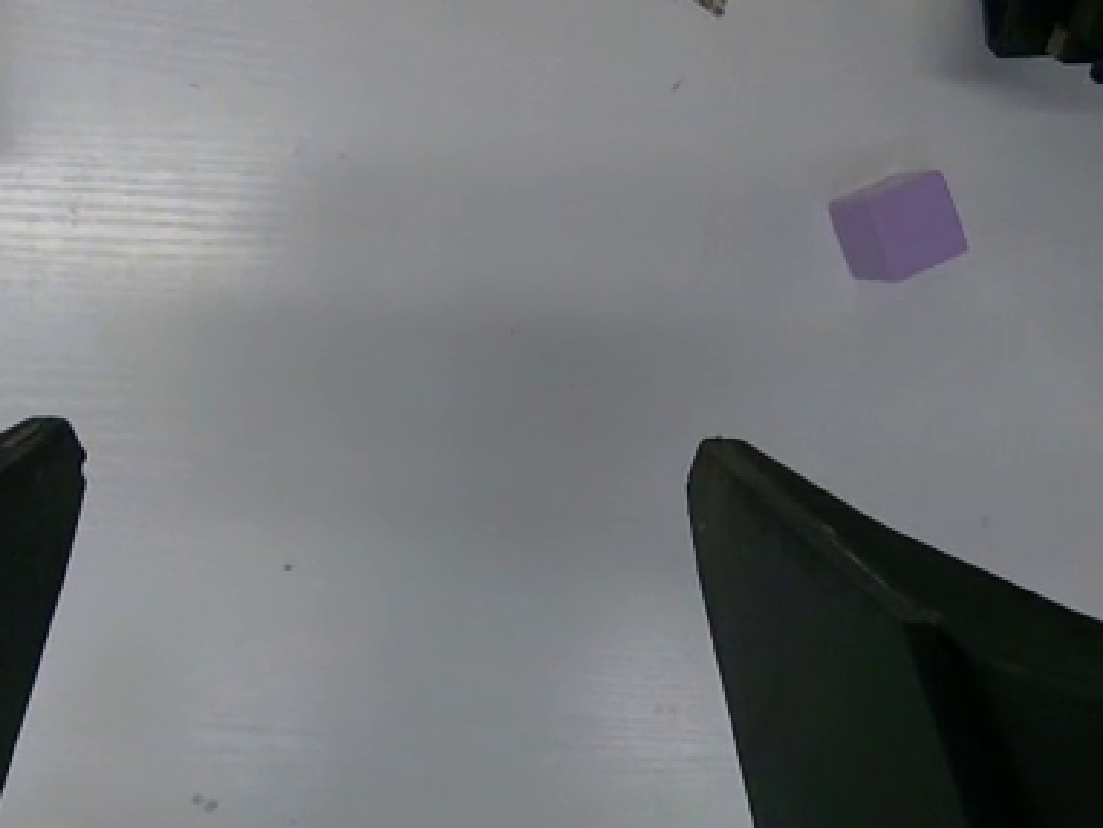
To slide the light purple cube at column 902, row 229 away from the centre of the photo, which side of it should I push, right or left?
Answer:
Left
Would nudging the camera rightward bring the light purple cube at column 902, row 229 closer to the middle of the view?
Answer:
Yes
